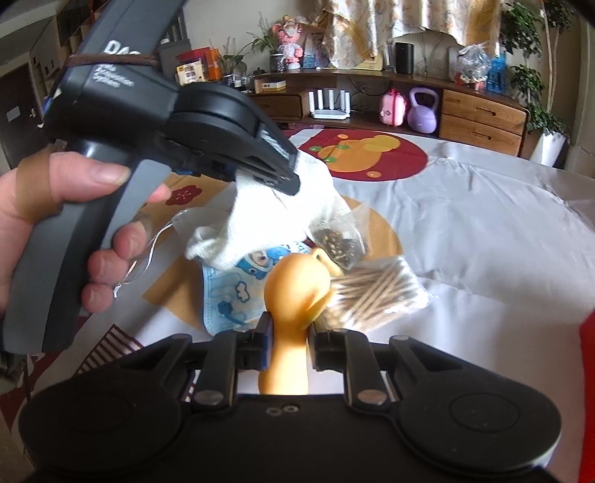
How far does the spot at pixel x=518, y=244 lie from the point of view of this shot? Approximately 238 mm.
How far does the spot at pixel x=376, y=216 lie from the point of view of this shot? Approximately 294 mm.
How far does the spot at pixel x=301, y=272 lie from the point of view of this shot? Approximately 137 mm.
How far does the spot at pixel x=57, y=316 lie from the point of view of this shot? Approximately 95 mm.
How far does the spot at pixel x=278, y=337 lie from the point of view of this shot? Approximately 126 mm.
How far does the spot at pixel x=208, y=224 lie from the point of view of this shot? Approximately 243 mm.
